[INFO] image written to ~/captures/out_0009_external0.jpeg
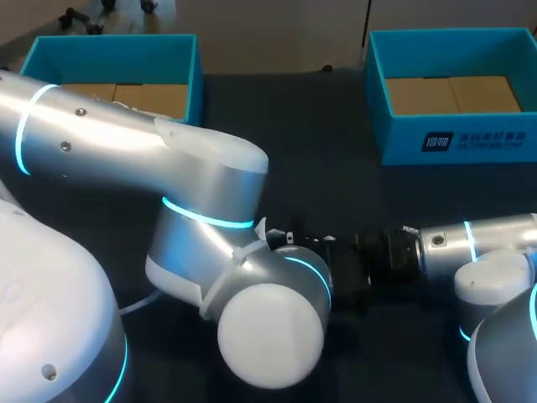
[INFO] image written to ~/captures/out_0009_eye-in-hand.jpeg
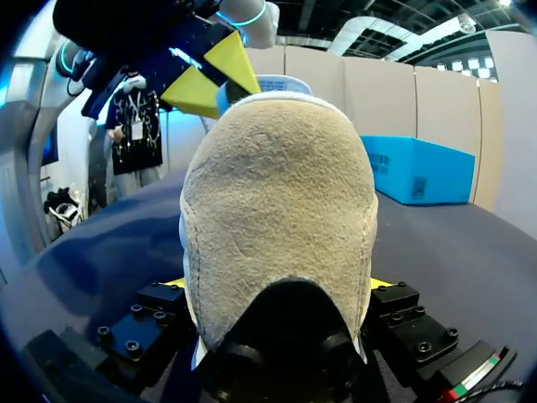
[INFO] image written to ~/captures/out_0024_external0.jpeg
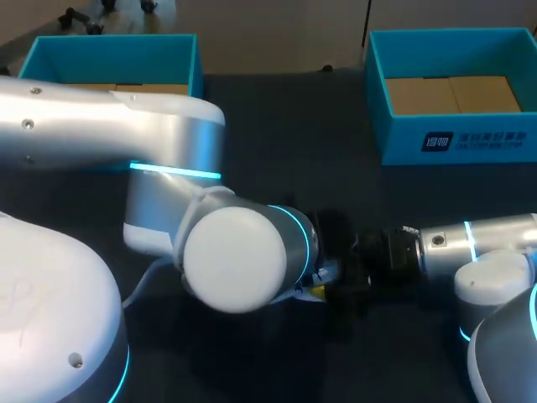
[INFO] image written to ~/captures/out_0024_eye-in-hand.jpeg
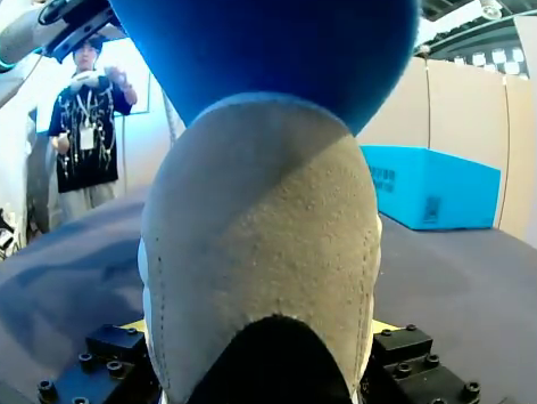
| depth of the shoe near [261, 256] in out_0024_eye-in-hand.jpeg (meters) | 0.05 |
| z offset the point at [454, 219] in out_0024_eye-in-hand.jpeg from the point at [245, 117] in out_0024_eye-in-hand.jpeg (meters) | 0.30 |
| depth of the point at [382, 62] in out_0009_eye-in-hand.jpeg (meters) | 1.42 |
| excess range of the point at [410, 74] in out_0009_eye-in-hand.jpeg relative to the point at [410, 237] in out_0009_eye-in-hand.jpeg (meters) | 1.14 |
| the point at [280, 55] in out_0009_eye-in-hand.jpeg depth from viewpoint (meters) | 1.54 |
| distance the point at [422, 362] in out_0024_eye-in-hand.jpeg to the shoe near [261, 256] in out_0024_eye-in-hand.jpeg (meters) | 0.07 |
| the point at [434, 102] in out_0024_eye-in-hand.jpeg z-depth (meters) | 1.63 |
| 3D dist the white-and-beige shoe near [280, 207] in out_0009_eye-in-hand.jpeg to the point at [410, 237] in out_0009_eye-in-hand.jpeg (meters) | 0.25 |
